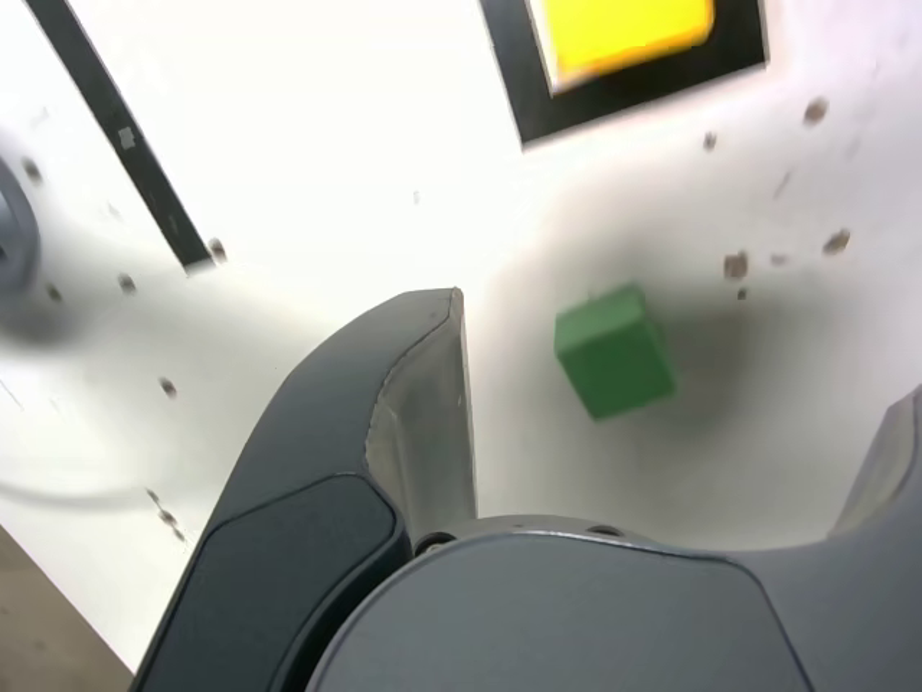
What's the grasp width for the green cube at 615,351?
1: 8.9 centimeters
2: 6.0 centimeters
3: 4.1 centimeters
3
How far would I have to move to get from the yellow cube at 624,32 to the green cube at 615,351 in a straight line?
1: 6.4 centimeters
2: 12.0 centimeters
2
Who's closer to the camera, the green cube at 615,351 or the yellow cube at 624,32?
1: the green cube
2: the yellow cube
2
